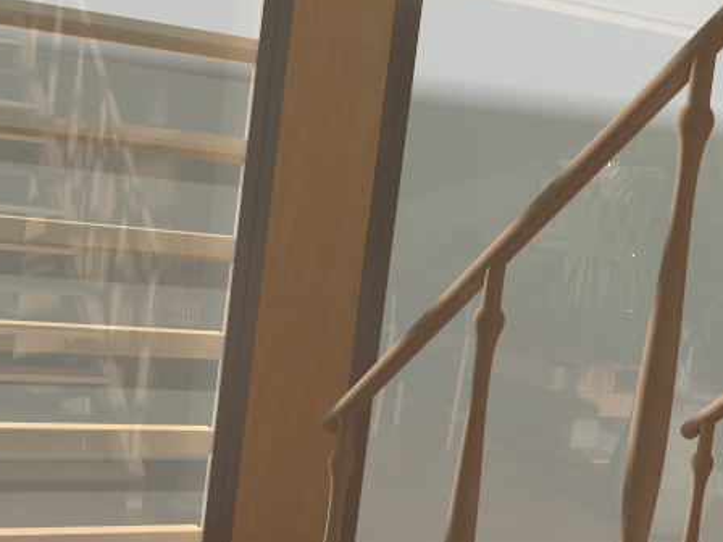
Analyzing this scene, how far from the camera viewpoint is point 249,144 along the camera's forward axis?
4.41 meters

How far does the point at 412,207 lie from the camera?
4.74 metres

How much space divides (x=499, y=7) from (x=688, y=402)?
172cm

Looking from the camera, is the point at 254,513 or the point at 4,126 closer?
the point at 4,126

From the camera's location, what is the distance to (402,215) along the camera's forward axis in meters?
4.72

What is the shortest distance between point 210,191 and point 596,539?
206 cm

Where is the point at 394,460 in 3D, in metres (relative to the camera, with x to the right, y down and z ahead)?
(0.11, 0.64, 4.83)

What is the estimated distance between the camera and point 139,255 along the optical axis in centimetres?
428

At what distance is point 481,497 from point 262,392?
0.98m

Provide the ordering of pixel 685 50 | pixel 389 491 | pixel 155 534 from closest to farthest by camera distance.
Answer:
pixel 685 50
pixel 155 534
pixel 389 491

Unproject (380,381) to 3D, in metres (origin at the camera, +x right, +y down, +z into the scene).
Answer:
(0.03, 0.20, 2.61)

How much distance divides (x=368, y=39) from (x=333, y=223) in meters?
0.59

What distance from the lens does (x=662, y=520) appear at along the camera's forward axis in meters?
5.47

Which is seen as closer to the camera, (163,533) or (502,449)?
(163,533)

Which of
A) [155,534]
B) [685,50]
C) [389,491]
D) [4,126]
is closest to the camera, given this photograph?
[685,50]

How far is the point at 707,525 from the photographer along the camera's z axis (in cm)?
559

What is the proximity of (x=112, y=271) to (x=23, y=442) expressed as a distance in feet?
1.85

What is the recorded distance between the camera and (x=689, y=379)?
5.44 metres

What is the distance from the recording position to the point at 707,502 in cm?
557

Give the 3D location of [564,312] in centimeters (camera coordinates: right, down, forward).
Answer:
(72, 15, 511)

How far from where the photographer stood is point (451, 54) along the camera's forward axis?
15.6 ft

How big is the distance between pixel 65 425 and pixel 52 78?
1.01m
